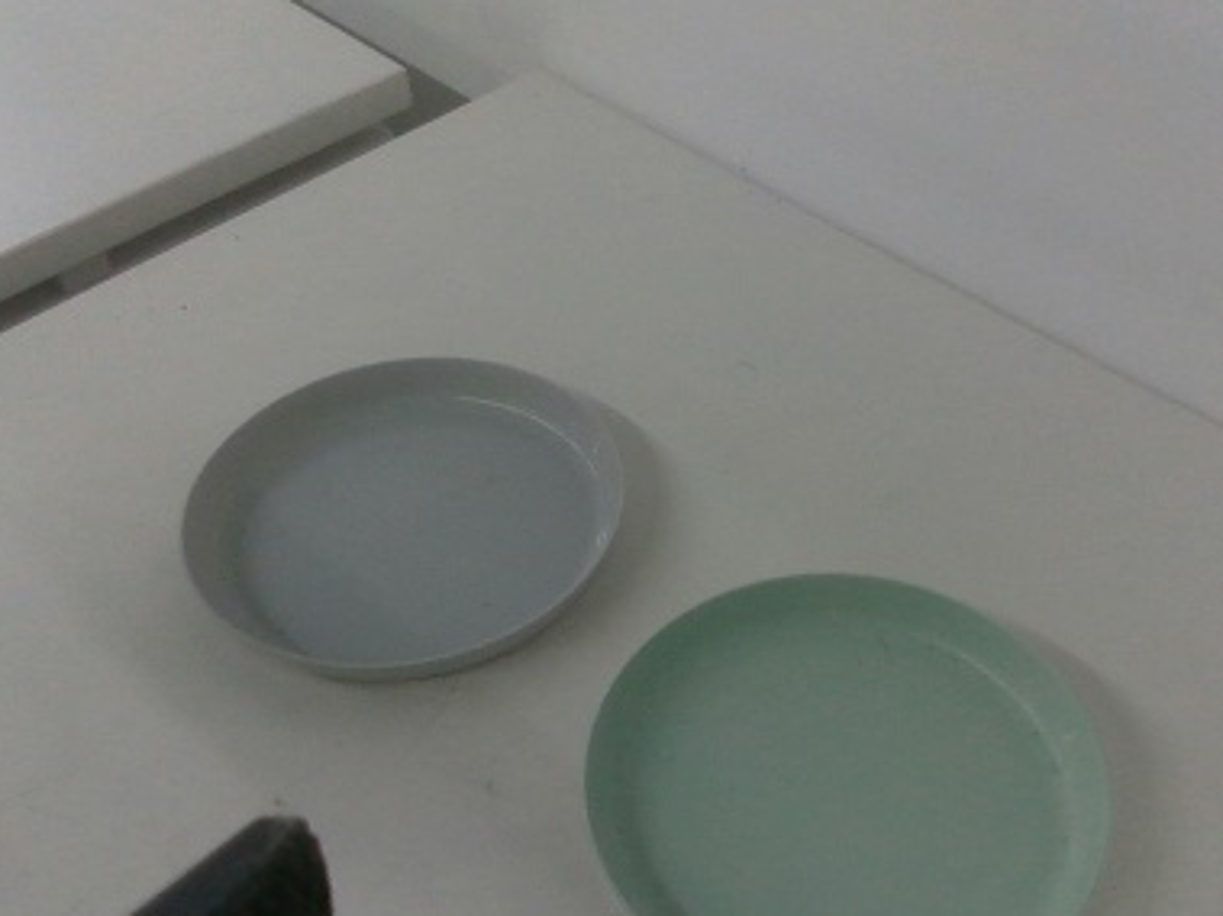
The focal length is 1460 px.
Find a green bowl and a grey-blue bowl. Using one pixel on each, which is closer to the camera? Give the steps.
Green bowl: at (850, 798), depth ~ 53.6 cm
Grey-blue bowl: at (408, 520), depth ~ 63.2 cm
Depths: 53.6 < 63.2
Answer: green bowl
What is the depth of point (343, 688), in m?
0.577
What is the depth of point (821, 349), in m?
0.708
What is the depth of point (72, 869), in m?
0.526
